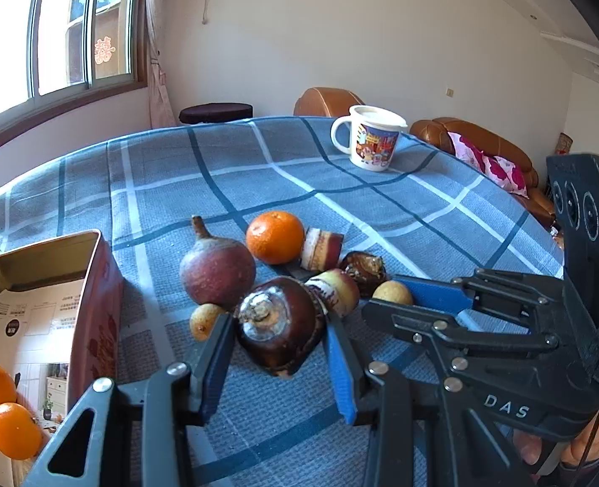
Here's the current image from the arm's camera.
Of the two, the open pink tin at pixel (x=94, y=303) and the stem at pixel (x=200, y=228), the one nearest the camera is the open pink tin.
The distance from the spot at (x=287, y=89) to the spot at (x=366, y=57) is eighty-three centimetres.
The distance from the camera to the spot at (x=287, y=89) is two hundred seven centimetres.
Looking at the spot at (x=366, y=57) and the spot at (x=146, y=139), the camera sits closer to the spot at (x=146, y=139).
